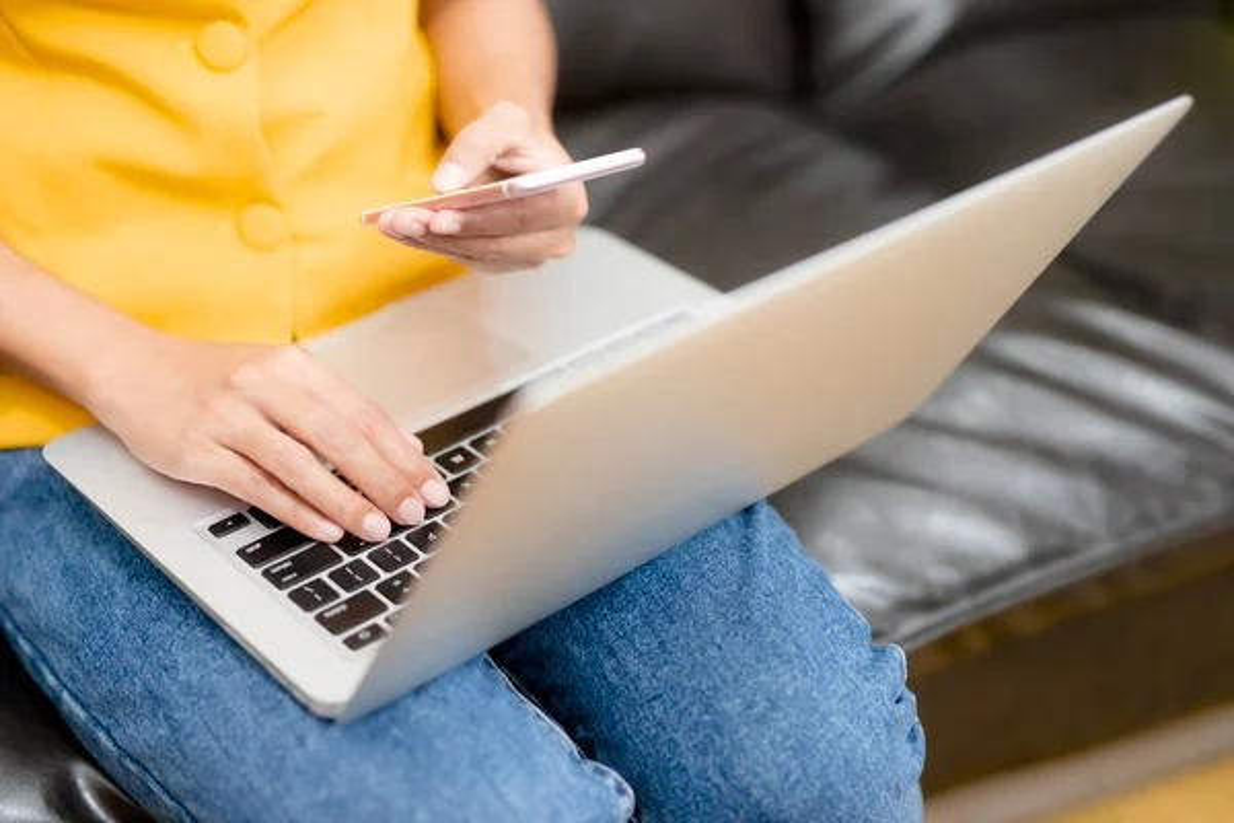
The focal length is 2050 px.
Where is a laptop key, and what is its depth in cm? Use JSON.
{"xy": [303, 566], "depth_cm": 88.6}
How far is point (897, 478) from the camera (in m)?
1.187
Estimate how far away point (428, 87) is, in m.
1.064
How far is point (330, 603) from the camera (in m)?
0.866
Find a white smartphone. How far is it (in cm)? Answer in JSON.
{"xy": [521, 184], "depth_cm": 83.1}
